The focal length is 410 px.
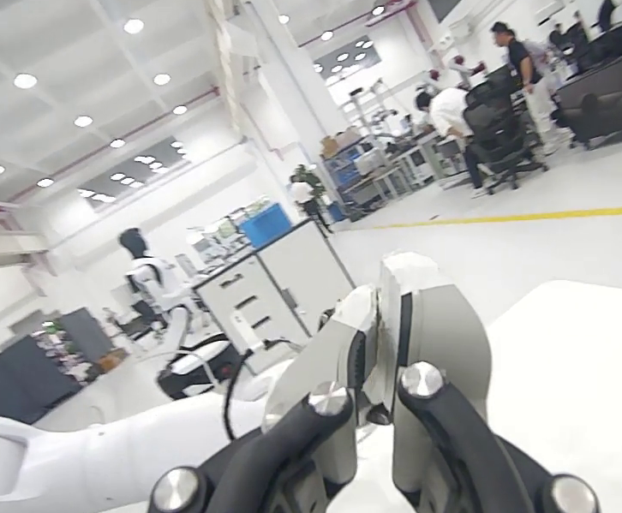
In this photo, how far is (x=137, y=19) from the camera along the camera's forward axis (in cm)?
470.2

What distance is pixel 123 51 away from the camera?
498.8 centimetres

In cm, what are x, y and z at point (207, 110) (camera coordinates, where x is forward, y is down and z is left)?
(670.9, -229.5, 157.6)

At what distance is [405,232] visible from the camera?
4.638 metres

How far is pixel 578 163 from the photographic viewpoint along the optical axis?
11.350ft

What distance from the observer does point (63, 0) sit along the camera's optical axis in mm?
3944

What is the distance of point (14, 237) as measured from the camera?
20.180 feet

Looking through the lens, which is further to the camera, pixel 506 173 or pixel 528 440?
pixel 506 173

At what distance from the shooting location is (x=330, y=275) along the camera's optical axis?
257.8 centimetres

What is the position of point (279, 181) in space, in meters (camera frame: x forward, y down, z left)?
(6.744, -1.204, 0.446)

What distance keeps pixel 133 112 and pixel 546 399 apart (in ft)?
22.400

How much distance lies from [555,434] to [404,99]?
6.880 metres

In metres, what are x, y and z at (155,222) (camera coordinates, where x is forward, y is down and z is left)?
(6.355, -0.514, 2.277)

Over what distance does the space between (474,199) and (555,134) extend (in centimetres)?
124.7

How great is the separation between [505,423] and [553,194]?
325.2 cm

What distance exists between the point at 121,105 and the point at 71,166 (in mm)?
1330

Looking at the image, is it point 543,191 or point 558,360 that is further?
point 543,191

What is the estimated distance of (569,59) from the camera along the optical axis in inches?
138.46

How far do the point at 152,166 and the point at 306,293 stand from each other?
505.7cm

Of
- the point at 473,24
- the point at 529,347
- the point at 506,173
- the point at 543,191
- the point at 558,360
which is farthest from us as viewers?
the point at 473,24

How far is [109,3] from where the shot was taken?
14.100ft

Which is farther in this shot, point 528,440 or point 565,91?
point 565,91

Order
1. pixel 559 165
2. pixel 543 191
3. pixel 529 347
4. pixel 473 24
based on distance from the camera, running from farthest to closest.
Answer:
pixel 473 24 > pixel 559 165 > pixel 543 191 > pixel 529 347
